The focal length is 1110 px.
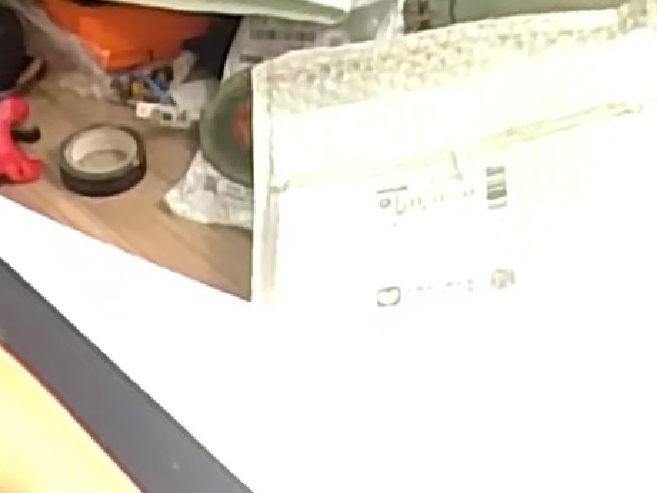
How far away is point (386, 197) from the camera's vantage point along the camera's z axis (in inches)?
22.46

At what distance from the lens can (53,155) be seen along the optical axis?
71.8 cm

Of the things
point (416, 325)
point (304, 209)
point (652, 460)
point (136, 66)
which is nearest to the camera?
point (652, 460)

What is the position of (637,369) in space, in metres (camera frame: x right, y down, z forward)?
(0.133, 0.053, 0.483)

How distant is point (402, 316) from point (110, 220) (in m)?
0.237

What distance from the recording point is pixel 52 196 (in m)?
0.698

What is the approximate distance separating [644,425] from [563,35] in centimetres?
24.8

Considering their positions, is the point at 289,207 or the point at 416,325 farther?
the point at 289,207

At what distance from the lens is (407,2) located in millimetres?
715

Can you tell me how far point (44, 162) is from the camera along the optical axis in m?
0.713

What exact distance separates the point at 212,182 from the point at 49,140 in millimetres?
118

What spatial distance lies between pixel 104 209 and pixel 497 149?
0.257 meters

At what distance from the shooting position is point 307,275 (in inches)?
21.56

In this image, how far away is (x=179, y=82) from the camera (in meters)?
0.786

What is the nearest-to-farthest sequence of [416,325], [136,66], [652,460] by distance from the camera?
[652,460] < [416,325] < [136,66]

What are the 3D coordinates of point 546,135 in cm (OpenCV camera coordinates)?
(10.9, -5.6, 55.9)

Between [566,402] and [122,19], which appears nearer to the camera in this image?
[566,402]

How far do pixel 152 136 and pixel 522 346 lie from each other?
31.8 cm

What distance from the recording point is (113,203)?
2.262 feet

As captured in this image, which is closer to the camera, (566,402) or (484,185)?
(566,402)

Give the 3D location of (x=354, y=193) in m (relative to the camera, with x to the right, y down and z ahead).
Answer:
(0.014, -0.028, 0.580)

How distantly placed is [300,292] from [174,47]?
28.0 cm

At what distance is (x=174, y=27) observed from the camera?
0.733 m
